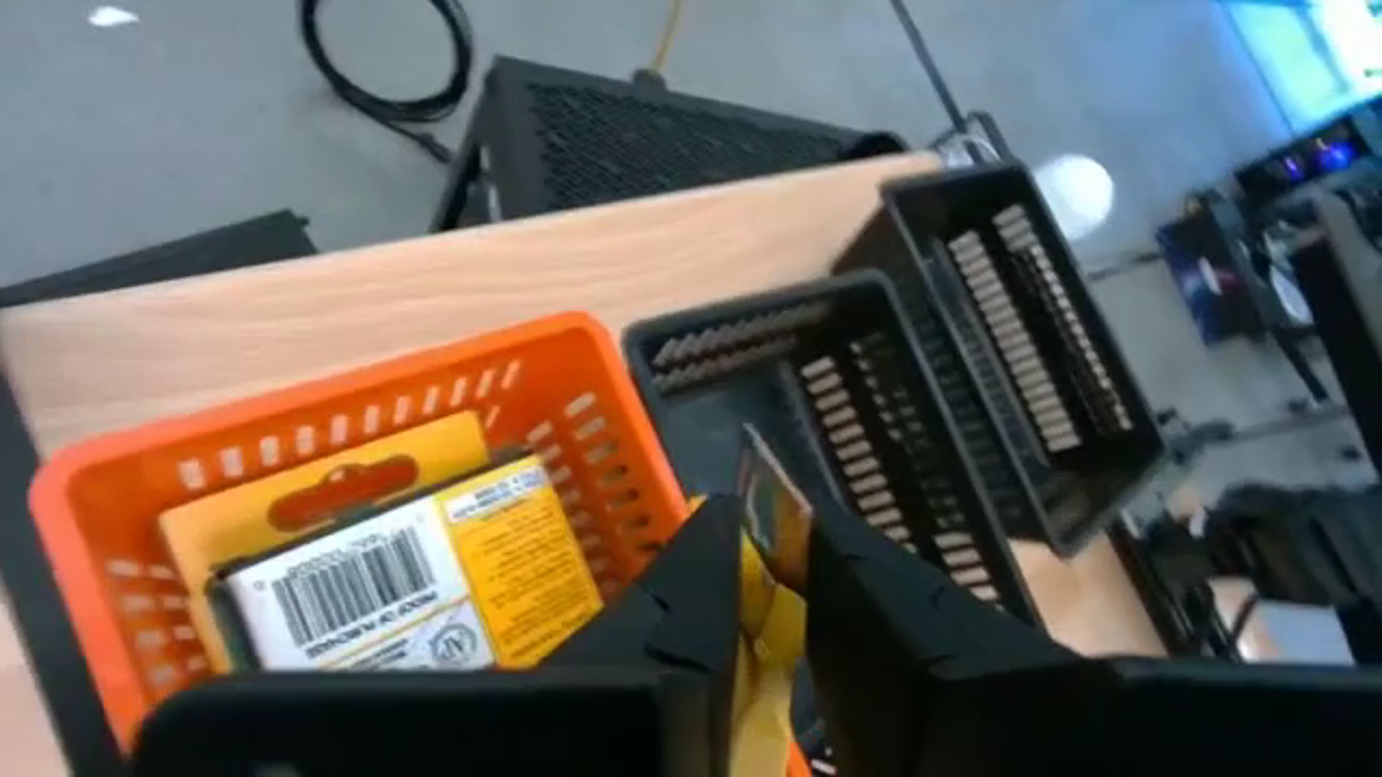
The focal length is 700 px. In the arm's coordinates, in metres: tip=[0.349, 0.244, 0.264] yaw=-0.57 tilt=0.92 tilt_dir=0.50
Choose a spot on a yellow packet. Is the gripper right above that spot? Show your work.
Yellow packet: at (761, 566)
Spot straight below the gripper: (569, 586)
Error right in the image: about -0.003 m
Error up in the image: about -0.008 m (as if seen from straight overhead; perspective puts the point's pixel above the landing spot)
Image right, in the arm's axes = (cos(yaw), sin(yaw)) = (cos(-0.57), sin(-0.57)) = (0.842, -0.540)
Image up, in the arm's axes = (-sin(yaw), cos(yaw)) = (0.540, 0.842)
Move = error right * image right + error up * image up = -0.003 * (0.842, -0.540) + (-0.008) * (0.540, 0.842) = (-0.007, -0.005) m
New position = tip + move = (0.349, 0.244) + (-0.007, -0.005) = (0.342, 0.239) m
Distance to move = sqrt((-0.007)^2 + (-0.005)^2) = 0.009 m
Lined up (within 0.02 m)? 0.009 < 0.02, so yes
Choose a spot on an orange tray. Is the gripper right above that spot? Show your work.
Orange tray: at (132, 486)
Spot straight below the gripper: (569, 586)
Error right in the image: about -0.090 m
Error up in the image: about 0.010 m
Image right, in the arm's axes = (cos(yaw), sin(yaw)) = (cos(-0.57), sin(-0.57)) = (0.842, -0.540)
Image up, in the arm's axes = (-sin(yaw), cos(yaw)) = (0.540, 0.842)
Move = error right * image right + error up * image up = -0.090 * (0.842, -0.540) + 0.010 * (0.540, 0.842) = (-0.070, 0.057) m
New position = tip + move = (0.349, 0.244) + (-0.070, 0.057) = (0.279, 0.301) m
Distance to move = sqrt((-0.070)^2 + 0.057^2) = 0.090 m
Lined up (within 0.02 m)? 0.090 >= 0.02, so no
